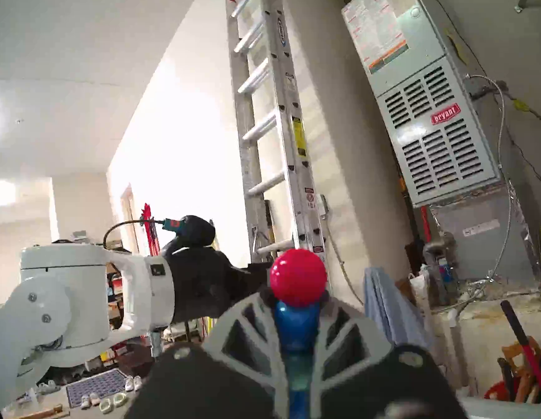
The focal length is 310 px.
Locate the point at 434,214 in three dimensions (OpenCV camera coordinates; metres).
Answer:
(0.742, 0.021, 1.306)

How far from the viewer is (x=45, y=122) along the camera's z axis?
3419 mm

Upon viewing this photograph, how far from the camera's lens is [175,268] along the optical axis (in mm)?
305

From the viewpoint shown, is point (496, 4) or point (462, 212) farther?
point (496, 4)

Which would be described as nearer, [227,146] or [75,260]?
[75,260]

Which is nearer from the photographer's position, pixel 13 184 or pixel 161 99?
pixel 161 99

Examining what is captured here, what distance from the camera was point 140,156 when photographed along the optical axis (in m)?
3.734

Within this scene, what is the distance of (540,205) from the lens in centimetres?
132.9

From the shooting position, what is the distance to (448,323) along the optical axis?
1.105m

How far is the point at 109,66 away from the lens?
2853mm

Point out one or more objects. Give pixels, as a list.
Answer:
- red top bead (298, 279)

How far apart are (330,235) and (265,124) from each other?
0.647m

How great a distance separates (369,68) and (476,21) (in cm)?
89.1

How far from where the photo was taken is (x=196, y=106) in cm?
248.0

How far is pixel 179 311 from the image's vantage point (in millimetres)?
301

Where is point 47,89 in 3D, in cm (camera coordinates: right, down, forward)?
(-230.8, -122.3, 289.0)

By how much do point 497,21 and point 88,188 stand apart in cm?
581.5

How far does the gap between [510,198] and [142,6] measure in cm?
281.9
